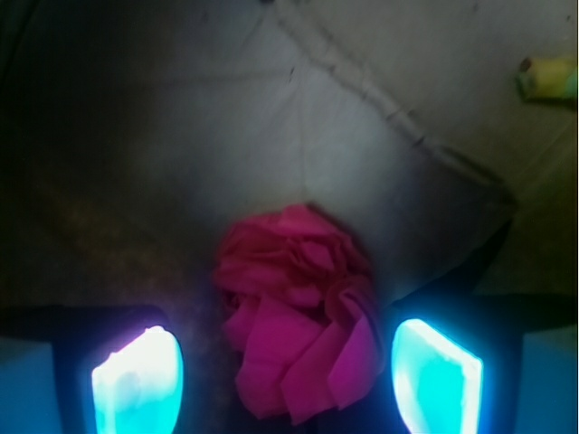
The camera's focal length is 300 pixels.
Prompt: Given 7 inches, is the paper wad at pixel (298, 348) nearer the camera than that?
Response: yes

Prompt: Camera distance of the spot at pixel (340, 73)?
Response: about 3.5 inches

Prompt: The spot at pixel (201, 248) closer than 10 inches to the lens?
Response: yes

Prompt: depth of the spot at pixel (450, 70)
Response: about 3.6 inches

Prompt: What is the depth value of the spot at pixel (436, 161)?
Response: about 3.7 inches

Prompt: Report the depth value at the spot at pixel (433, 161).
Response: about 3.7 inches

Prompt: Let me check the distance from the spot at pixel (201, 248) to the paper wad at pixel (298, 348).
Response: about 2.2 inches

